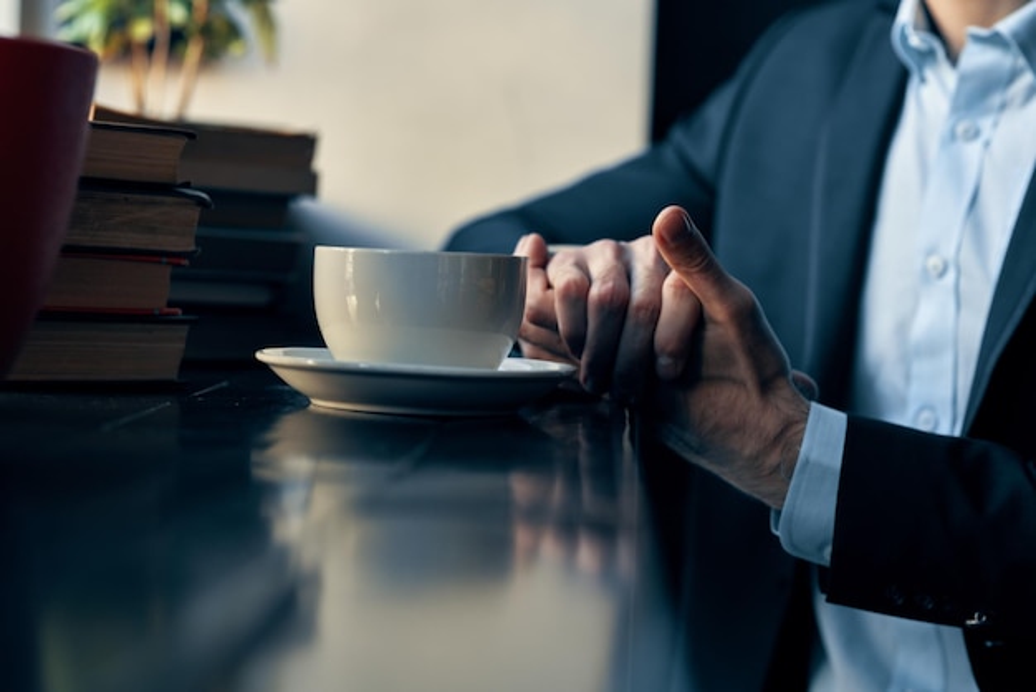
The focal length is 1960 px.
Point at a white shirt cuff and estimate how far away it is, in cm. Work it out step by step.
Pixel: (813, 489)
Endpoints: (801, 557), (828, 409)
Apparent span = √((828 - 801)² + (557 - 409)²) = 150 px
Physical span ≈ 8.6 cm
Depth = focal length × physical span / apparent span = 1960 × 8.6 / 150 = 112.4 cm
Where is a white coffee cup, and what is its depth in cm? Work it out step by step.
Pixel: (417, 305)
Endpoints: (313, 300), (523, 310)
Apparent span = √((523 - 313)² + (310 - 300)²) = 210 px
Physical span ≈ 9.6 cm
Depth = focal length × physical span / apparent span = 1960 × 9.6 / 210 = 89.6 cm
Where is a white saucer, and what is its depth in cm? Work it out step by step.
Pixel: (414, 384)
Endpoints: (255, 355), (566, 378)
Apparent span = √((566 - 255)² + (378 - 355)²) = 312 px
Physical span ≈ 13.5 cm
Depth = focal length × physical span / apparent span = 1960 × 13.5 / 312 = 84.8 cm
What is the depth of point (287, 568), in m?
0.609
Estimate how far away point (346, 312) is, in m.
0.900
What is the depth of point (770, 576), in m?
1.368
